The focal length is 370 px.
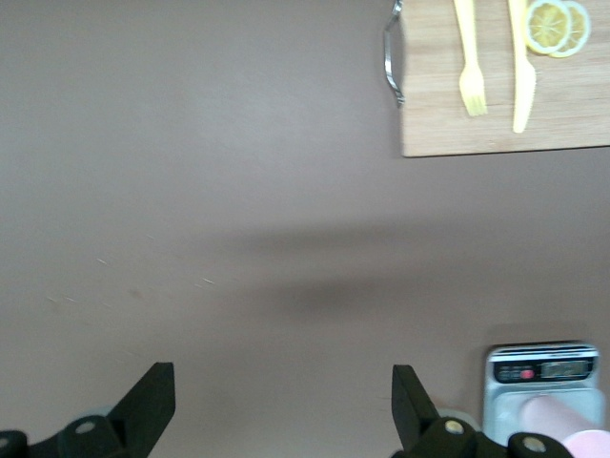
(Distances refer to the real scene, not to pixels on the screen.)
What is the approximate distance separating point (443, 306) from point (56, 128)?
0.533 m

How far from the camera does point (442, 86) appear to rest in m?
0.433

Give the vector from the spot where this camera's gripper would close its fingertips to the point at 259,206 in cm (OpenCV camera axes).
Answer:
(-5.0, -9.5, 29.7)

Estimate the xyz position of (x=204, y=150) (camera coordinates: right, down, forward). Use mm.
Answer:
(-126, -101, 448)

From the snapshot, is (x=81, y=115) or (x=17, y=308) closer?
(x=81, y=115)

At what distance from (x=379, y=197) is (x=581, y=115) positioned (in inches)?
10.28

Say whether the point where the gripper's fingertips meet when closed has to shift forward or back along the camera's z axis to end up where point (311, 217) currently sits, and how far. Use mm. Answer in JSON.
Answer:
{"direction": "forward", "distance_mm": 301}

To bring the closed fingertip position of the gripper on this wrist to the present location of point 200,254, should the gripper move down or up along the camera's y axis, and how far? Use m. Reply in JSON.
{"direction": "up", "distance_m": 0.035}

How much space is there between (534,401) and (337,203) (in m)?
0.357

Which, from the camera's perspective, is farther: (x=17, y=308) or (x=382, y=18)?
(x=17, y=308)

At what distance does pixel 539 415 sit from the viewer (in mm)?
444

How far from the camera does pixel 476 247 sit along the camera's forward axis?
476 millimetres

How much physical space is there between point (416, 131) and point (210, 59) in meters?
0.258

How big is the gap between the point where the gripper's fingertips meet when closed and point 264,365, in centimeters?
35.6

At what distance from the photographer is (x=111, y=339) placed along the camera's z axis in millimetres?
486

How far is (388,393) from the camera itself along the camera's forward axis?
50.9cm

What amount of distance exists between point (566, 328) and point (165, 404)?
1.786 ft

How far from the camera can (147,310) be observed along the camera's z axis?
48.0 cm

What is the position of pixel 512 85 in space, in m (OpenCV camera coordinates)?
(0.243, -0.176, 0.436)

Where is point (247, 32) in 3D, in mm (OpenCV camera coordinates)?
(-70, -233, 427)

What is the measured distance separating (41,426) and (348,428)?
423mm

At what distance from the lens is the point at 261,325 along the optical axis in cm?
48.8

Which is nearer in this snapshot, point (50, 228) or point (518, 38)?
point (518, 38)

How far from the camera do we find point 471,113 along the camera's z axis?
1.434 feet

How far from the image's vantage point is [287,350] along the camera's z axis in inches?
19.47
